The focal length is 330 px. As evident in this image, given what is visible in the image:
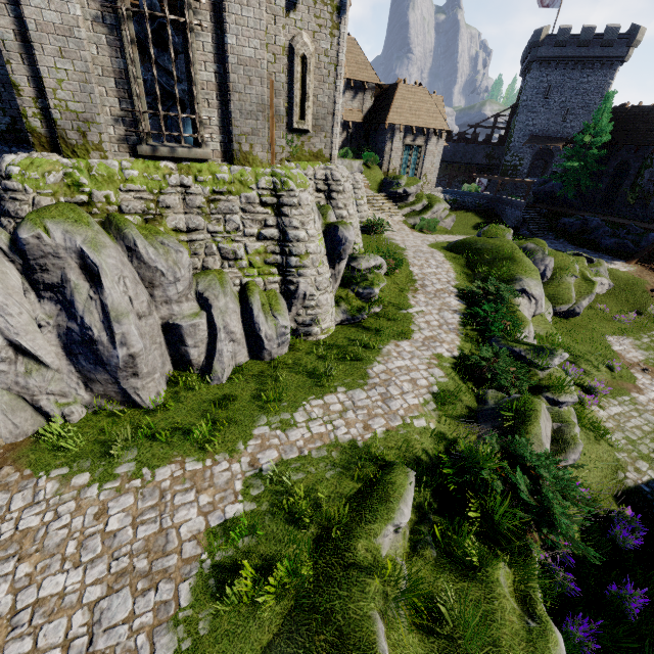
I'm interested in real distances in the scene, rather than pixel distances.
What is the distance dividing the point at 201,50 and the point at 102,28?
1996mm

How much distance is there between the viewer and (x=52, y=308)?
23.4 feet

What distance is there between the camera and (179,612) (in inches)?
186

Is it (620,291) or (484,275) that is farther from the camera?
(620,291)

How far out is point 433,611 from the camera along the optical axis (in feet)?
16.1

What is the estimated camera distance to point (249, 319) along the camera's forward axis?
9.55m

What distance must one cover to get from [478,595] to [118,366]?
7890mm

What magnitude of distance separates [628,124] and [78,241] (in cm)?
4412

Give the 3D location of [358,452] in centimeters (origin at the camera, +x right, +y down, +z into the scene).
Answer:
(70, 281, 733)

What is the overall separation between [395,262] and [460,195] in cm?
2460

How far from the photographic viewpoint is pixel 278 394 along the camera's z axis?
8523mm

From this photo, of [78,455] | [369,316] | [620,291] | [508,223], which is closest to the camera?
[78,455]

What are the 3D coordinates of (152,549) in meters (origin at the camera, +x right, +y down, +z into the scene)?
(-2.90, 3.70, 5.44)

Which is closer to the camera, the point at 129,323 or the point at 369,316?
the point at 129,323

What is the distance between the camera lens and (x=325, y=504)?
6.14 metres

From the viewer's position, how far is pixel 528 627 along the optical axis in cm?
462

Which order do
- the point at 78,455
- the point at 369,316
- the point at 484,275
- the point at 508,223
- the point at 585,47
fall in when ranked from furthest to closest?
the point at 585,47
the point at 508,223
the point at 484,275
the point at 369,316
the point at 78,455

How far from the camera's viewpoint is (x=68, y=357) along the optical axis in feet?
24.0

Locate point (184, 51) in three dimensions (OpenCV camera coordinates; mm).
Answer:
(-3385, -6540, 7766)

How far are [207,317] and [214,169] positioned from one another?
13.2ft

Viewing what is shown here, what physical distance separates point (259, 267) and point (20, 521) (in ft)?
24.7

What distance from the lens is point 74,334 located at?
7094mm

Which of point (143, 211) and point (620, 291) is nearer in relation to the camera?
point (143, 211)
